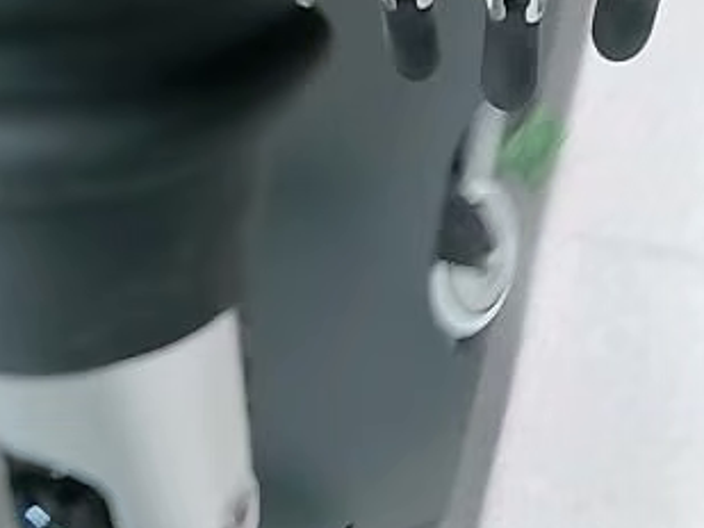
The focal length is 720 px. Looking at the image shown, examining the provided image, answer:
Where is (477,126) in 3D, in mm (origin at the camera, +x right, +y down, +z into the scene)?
(109, -120, 612)

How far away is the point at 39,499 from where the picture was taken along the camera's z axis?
0.239 ft

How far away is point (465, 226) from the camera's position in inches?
22.99

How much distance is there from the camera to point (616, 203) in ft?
2.014

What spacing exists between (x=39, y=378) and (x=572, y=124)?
64.3 cm

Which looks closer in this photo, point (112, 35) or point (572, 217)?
point (112, 35)

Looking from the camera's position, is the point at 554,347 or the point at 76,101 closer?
the point at 76,101

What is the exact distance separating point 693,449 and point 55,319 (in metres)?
0.588

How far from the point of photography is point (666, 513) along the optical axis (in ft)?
1.830

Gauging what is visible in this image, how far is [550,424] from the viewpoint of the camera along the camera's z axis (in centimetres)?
62.0

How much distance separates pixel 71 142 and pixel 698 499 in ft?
1.976

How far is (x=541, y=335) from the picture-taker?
635mm

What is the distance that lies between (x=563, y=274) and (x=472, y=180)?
12.1 cm

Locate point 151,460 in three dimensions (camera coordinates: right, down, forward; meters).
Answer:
(-0.019, 0.019, 0.072)

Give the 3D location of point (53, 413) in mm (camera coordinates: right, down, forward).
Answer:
(-26, 13, 67)

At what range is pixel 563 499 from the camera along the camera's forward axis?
60.4 centimetres

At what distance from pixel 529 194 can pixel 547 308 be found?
0.358 ft

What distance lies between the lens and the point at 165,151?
5.7 cm

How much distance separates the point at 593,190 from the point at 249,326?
36.1cm

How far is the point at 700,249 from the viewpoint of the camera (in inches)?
22.41
